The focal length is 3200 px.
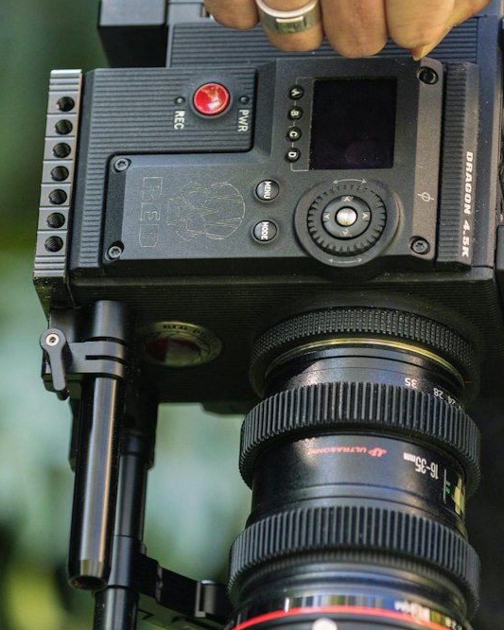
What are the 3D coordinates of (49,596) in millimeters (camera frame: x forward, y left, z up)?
(4288, 272, -378)

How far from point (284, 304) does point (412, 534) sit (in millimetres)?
279

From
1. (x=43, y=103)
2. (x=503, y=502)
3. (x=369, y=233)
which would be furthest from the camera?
(x=43, y=103)

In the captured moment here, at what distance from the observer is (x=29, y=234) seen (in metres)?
5.11

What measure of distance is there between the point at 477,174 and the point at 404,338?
0.41 ft

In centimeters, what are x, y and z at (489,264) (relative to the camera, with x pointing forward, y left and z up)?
(218, -16, 3)

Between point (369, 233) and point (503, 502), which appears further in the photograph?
point (503, 502)

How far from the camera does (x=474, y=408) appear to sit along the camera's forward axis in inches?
116

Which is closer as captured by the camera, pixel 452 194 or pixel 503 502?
pixel 452 194

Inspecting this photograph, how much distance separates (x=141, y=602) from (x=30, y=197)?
3050 millimetres

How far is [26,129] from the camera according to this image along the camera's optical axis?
5344 mm

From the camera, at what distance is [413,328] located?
2215 mm

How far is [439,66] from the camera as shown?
2214 millimetres

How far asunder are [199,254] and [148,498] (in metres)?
1.94

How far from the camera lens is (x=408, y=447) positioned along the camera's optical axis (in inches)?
84.4

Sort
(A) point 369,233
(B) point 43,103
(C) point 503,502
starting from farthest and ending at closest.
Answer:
(B) point 43,103 > (C) point 503,502 > (A) point 369,233

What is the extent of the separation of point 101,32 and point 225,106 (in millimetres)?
250

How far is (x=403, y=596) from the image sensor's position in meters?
2.00

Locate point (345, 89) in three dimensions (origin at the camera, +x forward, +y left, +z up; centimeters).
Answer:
(224, -7, 16)

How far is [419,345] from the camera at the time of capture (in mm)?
2220

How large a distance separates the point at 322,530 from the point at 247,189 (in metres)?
0.28

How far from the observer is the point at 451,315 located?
88.6 inches

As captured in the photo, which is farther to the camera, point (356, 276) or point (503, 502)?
point (503, 502)
